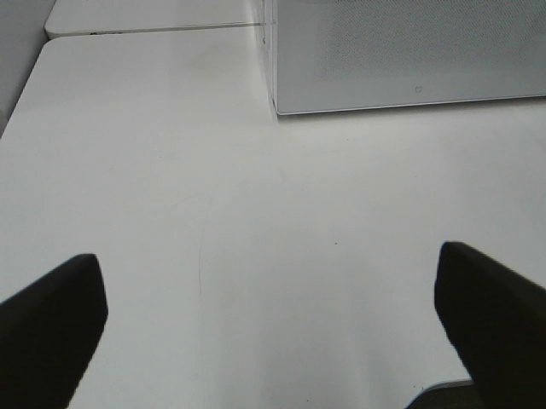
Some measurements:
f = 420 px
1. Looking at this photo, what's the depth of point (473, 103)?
0.55 metres
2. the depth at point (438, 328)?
0.36 metres
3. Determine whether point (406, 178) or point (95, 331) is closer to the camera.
Point (95, 331)
